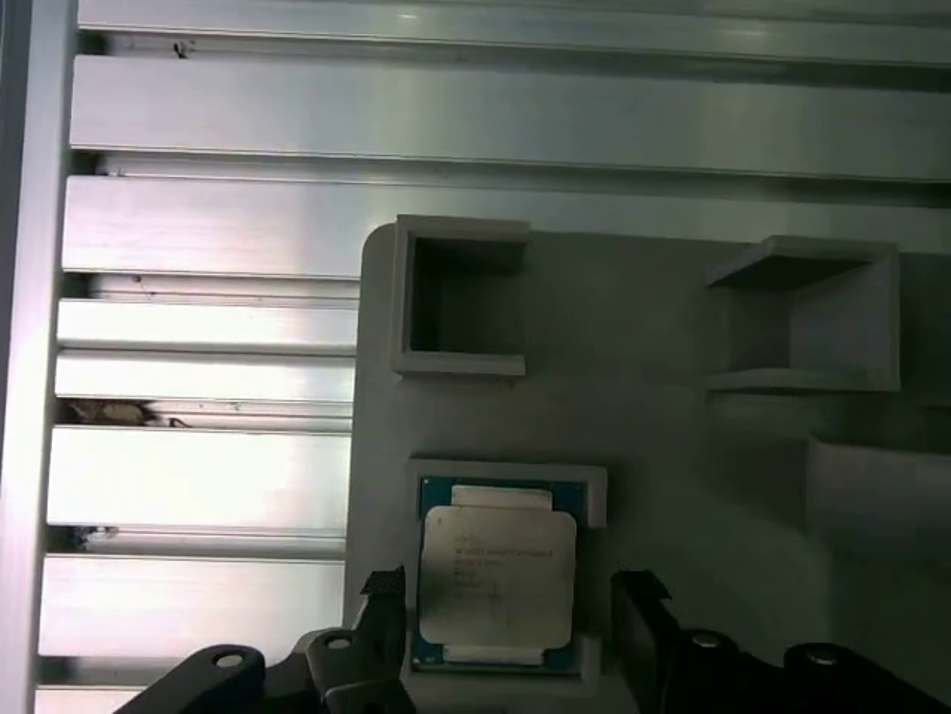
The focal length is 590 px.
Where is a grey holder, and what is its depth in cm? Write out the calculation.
Pixel: (807, 305)
Edge pixels: (718, 313), (898, 313)
Size in pixels = 898 - 718 = 180 px
Actual size ~ 4.9 cm
Depth = focal length * actual size / size in pixels = 590 * 4.9 / 180 = 16.1 cm
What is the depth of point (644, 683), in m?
0.117
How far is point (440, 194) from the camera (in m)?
0.189
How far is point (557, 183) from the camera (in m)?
0.192
